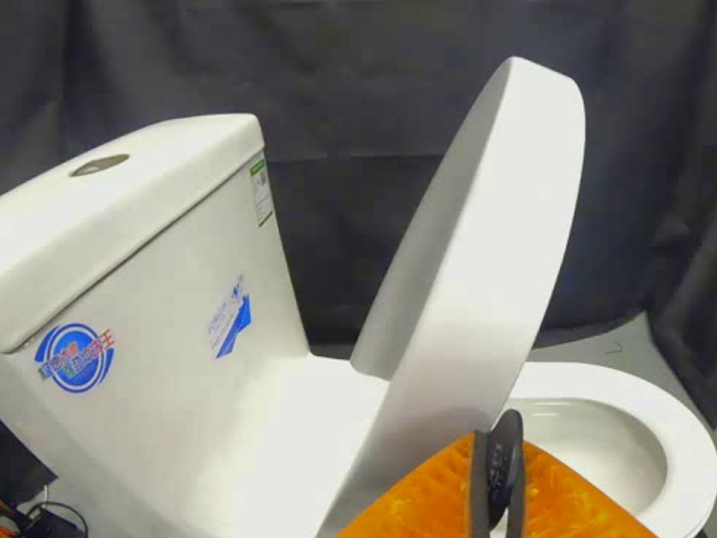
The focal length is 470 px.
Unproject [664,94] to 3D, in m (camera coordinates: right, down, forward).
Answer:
(0.800, -0.546, 0.994)

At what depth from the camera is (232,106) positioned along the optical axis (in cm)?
104.2

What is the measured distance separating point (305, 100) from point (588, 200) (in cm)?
81.6

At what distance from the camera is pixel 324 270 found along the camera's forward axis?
1.289m

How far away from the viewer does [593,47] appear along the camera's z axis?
0.959m

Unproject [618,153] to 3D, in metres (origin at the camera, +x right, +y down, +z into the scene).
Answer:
(0.689, -0.361, 1.103)

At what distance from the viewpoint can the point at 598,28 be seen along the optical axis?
931 millimetres

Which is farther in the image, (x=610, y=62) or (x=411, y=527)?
(x=610, y=62)

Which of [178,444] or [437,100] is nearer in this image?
[178,444]

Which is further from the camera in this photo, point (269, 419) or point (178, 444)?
point (269, 419)

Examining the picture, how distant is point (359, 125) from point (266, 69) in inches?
11.00

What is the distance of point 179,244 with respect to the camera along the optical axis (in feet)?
1.169

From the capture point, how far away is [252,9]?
916mm

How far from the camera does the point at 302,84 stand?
3.359 feet

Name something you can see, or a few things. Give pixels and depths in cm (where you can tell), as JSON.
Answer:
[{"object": "flush button", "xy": [98, 166]}, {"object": "toilet", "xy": [257, 430], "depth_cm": 44.4}, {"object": "cistern", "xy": [110, 283], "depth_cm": 27.3}, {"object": "bowl", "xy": [647, 449], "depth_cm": 42.4}]

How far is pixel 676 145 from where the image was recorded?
3.530ft

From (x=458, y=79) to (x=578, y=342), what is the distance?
102.1 cm

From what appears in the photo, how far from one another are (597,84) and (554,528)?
1.246 m
